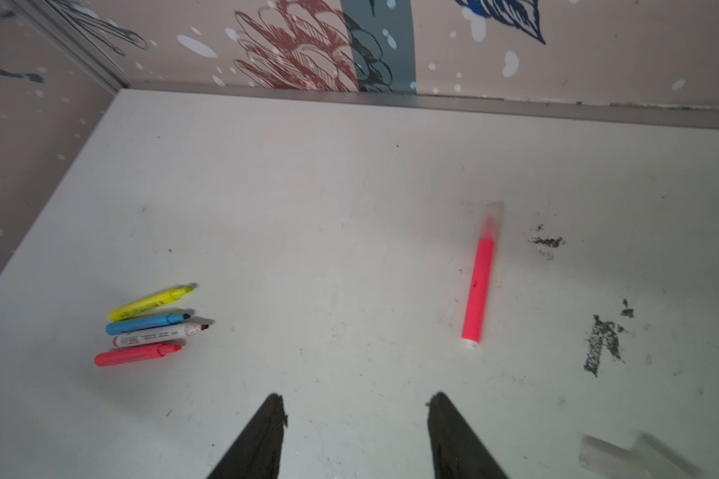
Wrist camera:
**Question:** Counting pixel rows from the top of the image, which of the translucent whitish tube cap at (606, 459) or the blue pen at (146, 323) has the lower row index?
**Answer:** the blue pen

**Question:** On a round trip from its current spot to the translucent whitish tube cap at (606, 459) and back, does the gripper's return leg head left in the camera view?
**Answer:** yes

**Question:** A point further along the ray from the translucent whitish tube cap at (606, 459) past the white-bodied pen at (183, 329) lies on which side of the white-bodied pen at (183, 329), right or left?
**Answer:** left

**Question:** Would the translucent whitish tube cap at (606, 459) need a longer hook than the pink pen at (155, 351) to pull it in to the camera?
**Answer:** no

